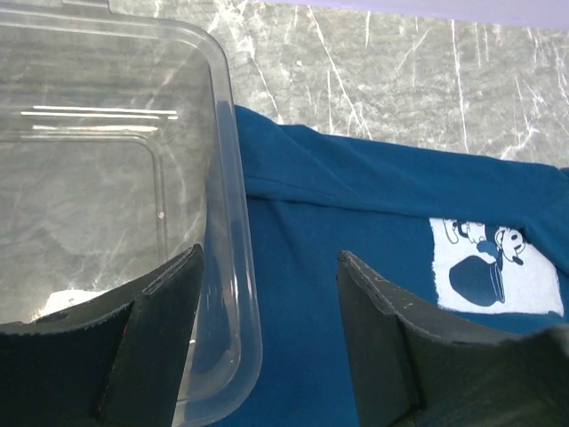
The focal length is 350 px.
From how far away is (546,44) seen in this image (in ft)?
1.920

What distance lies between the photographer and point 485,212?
427mm

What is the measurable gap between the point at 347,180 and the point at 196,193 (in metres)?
0.162

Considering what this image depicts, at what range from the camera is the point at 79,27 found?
0.268 metres

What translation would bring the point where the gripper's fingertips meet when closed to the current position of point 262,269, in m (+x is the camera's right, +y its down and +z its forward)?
(-0.014, 0.034, 0.188)

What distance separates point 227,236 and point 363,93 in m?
0.286

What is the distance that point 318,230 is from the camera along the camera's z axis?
363 mm

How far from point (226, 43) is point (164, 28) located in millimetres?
133

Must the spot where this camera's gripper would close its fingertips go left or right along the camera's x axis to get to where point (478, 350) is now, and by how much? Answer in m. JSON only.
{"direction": "right", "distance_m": 0.031}

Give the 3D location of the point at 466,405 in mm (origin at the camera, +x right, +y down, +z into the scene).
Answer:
(27, 28, 52)

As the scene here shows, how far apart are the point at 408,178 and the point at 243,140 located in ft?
0.646

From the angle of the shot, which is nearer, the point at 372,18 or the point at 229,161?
the point at 229,161

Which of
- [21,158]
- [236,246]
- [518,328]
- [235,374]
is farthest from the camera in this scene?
[518,328]

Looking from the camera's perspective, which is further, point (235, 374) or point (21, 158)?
point (21, 158)

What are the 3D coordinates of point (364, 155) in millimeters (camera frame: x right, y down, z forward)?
(93, -69, 399)

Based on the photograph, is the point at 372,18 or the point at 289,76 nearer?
the point at 289,76

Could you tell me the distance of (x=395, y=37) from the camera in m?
0.488

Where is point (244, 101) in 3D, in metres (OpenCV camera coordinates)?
(-0.044, -0.128, 0.390)

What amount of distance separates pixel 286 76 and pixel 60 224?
0.948ft

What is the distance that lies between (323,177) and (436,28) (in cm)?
33.9

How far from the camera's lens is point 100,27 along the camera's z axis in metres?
0.272

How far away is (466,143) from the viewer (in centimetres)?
46.5

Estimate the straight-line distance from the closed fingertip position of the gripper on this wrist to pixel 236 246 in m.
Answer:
0.108

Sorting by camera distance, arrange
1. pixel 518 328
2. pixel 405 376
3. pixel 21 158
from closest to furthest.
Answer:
1. pixel 405 376
2. pixel 21 158
3. pixel 518 328

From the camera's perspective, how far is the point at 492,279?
1.338ft

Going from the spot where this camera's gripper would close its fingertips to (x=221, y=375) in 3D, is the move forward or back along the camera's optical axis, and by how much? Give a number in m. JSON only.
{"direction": "forward", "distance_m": 0.087}

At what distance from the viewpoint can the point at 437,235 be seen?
0.405 meters
